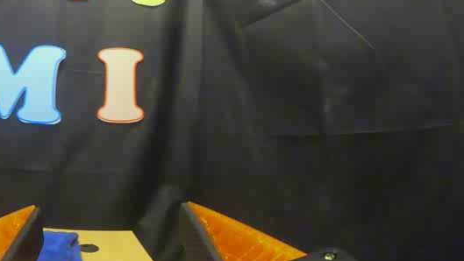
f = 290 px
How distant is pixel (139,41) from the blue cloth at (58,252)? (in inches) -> 35.0 inches
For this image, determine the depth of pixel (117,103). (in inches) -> 37.1 inches
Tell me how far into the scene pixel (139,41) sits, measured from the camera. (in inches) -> 39.8 inches
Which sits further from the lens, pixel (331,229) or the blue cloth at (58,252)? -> Pixel (331,229)
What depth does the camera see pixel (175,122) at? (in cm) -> 105.3 centimetres
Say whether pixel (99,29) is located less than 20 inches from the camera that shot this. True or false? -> False
